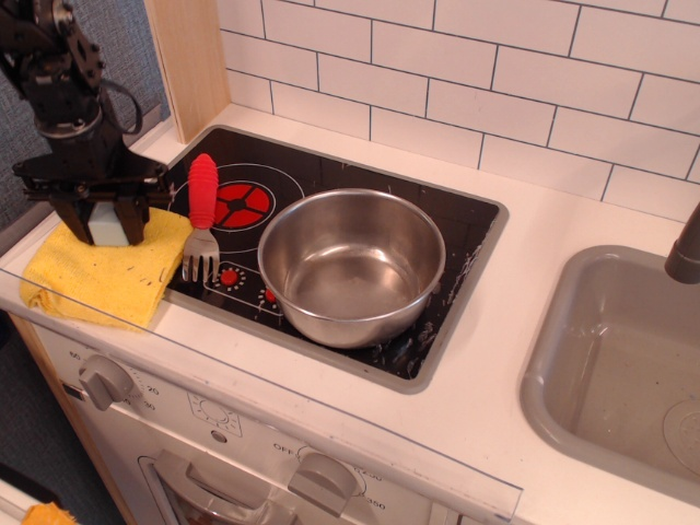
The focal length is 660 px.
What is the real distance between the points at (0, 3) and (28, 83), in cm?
9.7
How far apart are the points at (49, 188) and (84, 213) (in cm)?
3.3
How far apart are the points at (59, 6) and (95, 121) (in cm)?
7.2
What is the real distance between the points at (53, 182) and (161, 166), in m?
0.076
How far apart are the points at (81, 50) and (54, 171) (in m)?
0.094
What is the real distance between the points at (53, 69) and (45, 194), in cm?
10.7
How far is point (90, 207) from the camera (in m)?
0.488
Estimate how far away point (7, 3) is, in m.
0.289
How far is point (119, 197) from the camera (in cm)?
45.3
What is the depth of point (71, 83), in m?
0.382
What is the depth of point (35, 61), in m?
0.387
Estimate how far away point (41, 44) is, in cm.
34.5
